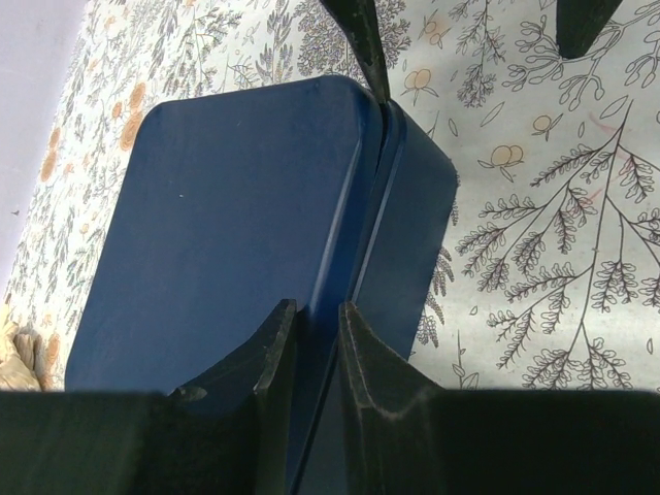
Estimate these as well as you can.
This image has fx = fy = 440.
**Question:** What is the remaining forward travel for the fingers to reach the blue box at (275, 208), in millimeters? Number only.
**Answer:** 40

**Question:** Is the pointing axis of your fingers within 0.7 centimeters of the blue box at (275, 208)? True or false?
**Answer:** false

